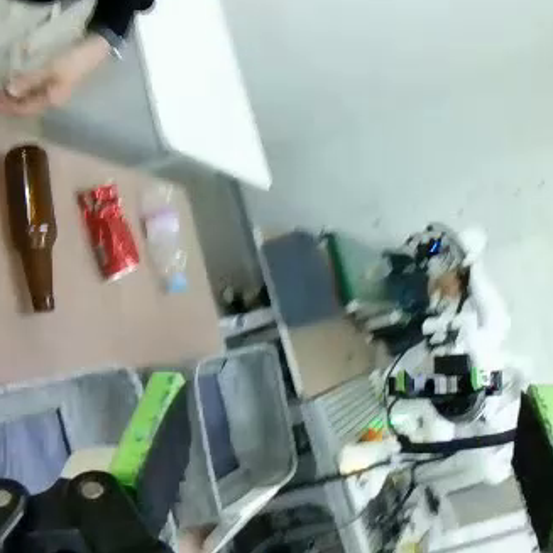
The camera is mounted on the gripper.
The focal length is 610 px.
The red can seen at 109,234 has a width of 5.9 cm.
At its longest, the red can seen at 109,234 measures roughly 12.3 cm.
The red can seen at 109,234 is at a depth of 79.1 cm.
